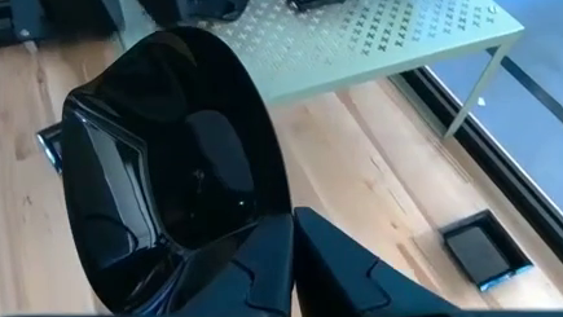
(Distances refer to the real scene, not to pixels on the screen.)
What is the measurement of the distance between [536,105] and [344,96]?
1.653 m

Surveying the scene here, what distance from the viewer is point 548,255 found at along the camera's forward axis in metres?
0.412

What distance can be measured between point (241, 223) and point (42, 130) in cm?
36.8

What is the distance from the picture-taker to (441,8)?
0.367m

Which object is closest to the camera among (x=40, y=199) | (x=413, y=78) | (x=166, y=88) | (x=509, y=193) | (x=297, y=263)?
(x=297, y=263)

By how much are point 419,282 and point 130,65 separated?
33.0cm

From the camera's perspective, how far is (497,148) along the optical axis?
463mm

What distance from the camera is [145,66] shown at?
13.7 cm

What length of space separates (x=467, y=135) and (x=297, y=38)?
0.255 m

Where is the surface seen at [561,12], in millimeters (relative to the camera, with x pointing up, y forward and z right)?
(771, 2259, 1468)

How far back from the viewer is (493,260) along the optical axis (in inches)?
15.54

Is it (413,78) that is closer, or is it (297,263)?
(297,263)

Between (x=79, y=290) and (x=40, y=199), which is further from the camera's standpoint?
(x=40, y=199)

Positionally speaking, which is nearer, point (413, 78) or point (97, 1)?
point (97, 1)

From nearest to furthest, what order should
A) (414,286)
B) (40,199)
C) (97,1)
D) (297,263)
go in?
(414,286) < (297,263) < (97,1) < (40,199)

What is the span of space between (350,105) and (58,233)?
1.102ft

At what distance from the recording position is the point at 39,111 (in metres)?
0.439

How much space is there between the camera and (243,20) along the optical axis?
1.073 feet

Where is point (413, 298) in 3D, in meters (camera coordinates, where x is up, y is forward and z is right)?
(-0.020, 0.062, 0.019)

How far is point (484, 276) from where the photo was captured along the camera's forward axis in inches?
15.16

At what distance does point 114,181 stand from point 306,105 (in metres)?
0.358

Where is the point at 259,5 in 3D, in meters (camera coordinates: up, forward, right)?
(0.125, 0.341, -0.018)

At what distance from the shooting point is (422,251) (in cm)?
39.9
